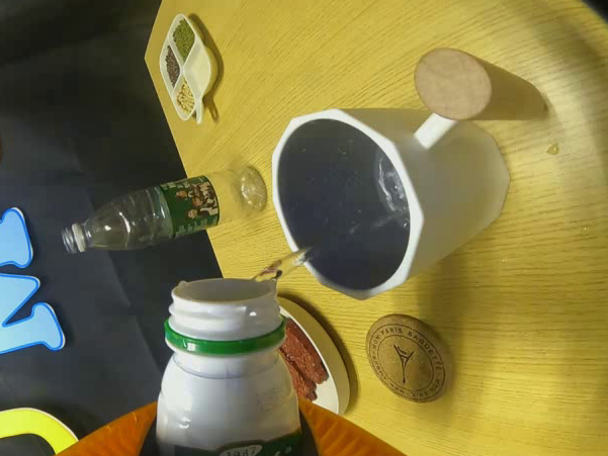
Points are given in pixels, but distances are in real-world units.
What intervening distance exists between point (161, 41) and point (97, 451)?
673 millimetres

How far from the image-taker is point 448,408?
8.29 inches

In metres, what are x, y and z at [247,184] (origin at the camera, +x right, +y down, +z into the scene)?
(-0.060, -0.055, 0.354)

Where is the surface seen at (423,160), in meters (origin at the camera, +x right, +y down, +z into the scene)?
(0.036, -0.024, 0.094)

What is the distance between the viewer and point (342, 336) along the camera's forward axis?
0.313m

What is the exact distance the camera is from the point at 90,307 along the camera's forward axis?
1.793 feet

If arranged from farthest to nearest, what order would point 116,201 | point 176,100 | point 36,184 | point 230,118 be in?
1. point 36,184
2. point 176,100
3. point 230,118
4. point 116,201

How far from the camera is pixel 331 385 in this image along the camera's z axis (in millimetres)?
289

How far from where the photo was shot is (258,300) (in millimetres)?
92

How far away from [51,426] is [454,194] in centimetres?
81.0

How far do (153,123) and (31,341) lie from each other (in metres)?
0.633

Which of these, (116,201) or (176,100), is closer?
(116,201)

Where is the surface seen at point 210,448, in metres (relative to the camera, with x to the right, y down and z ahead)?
(-0.025, 0.078, 0.078)

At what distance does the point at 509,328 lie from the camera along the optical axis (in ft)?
0.544

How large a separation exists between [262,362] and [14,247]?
0.724 m

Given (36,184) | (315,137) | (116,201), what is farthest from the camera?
(36,184)

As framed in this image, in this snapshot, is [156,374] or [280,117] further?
[156,374]

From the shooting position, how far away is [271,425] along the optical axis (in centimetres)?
8.7

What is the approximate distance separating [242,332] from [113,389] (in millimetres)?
655

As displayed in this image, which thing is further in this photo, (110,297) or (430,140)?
(110,297)

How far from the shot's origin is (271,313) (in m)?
0.095

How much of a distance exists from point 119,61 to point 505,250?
0.972 m

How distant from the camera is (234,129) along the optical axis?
1.233ft
